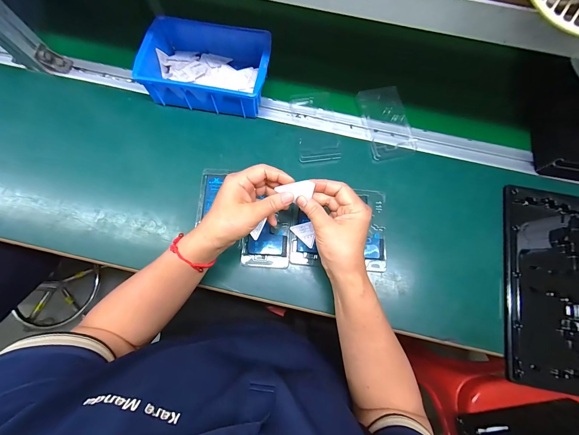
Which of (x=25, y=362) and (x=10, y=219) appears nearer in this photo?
(x=25, y=362)

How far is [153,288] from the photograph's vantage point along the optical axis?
0.322 m

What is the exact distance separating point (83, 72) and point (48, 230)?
0.962ft

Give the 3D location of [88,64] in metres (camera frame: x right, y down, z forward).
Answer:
(-0.369, -0.281, 0.488)

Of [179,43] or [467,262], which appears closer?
[467,262]

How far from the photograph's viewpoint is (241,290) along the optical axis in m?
0.404

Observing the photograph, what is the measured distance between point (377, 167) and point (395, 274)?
178 mm

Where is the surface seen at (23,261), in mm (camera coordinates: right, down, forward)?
(-617, 103, 617)

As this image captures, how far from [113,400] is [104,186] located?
341 mm

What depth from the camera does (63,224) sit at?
1.383 feet

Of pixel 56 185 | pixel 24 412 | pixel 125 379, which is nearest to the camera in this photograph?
pixel 24 412

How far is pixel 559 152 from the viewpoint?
43.9 cm

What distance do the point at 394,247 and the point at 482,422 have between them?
17.99 inches

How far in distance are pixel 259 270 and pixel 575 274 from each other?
479mm

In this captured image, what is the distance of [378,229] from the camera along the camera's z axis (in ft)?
1.380

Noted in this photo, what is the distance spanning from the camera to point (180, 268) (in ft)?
1.076

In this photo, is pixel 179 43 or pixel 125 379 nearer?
pixel 125 379

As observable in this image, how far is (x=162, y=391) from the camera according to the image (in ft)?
0.732

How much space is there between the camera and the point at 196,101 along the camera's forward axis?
0.442 meters

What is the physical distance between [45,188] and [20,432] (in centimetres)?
38.9

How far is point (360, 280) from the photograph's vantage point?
31.2 centimetres

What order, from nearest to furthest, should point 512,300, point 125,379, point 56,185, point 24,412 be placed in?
1. point 24,412
2. point 125,379
3. point 512,300
4. point 56,185

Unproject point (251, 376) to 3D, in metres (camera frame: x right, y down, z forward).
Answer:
(-0.038, 0.159, 0.266)
